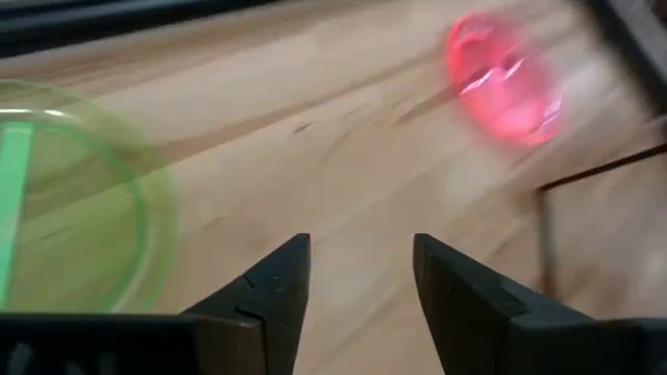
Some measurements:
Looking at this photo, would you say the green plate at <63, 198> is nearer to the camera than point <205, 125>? Yep
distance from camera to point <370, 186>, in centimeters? Around 26.6 cm.
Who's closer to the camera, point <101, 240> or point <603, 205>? Pretty sure it's point <101, 240>.
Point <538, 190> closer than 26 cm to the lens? Nope
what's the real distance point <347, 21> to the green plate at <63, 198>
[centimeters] Around 26.0 cm.
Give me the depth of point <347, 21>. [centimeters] That's 30.9 cm.
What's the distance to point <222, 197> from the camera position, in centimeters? Estimated at 22.1 cm.
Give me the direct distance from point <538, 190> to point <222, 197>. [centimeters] Best guess: 30.5 cm.
